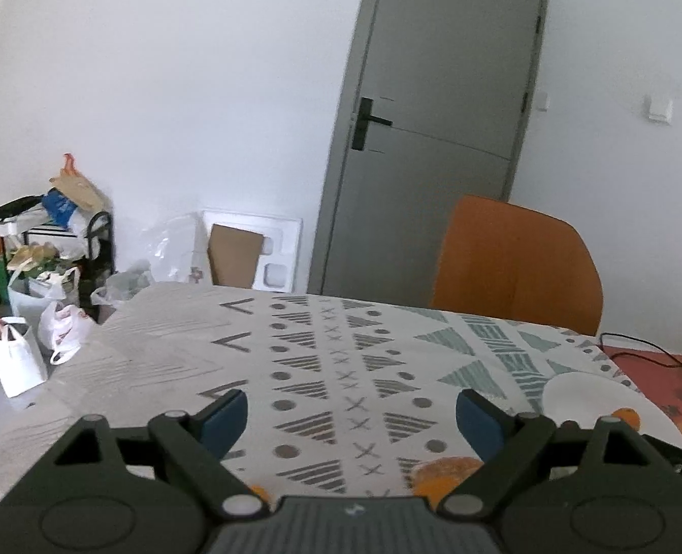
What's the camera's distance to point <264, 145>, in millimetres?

1575

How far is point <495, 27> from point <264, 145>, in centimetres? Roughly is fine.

124

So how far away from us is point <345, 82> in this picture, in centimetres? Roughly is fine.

148

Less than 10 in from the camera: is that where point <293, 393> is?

no

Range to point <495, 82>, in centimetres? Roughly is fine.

152

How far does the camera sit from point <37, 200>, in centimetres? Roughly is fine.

141

